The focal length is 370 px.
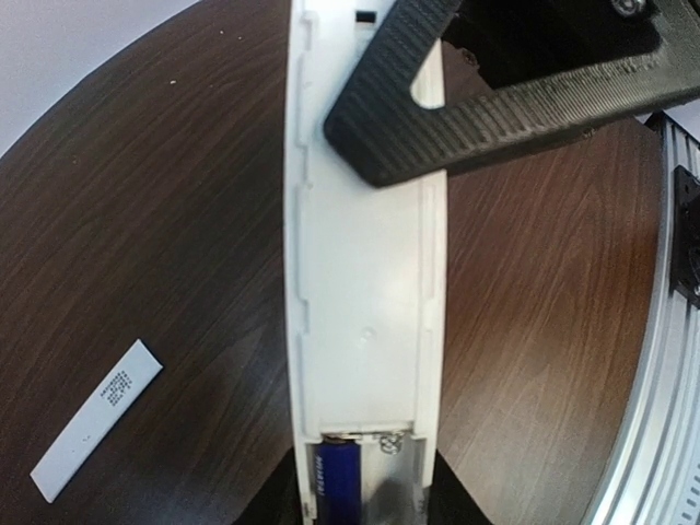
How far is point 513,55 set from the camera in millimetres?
84

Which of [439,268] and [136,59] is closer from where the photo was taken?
[439,268]

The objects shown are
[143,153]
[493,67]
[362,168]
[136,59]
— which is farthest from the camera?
[136,59]

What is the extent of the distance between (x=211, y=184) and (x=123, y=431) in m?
0.20

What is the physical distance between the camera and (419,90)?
2.40 inches

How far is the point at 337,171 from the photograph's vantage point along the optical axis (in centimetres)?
6.2

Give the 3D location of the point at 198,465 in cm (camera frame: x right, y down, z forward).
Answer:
(-10.3, 12.2, 19.8)

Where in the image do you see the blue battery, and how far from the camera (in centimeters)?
(333, 481), 6.9 centimeters

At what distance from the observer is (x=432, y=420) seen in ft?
0.22

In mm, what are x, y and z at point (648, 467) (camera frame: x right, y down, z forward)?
(231, 155, 204)

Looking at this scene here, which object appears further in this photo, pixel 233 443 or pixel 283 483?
pixel 233 443

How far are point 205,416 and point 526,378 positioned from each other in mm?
219

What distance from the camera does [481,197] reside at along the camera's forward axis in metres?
0.29

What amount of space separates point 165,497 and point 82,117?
0.41 metres

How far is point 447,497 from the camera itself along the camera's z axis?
66mm

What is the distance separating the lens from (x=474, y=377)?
0.764 ft

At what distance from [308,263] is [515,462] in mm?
225

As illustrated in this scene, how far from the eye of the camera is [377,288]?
6.4cm
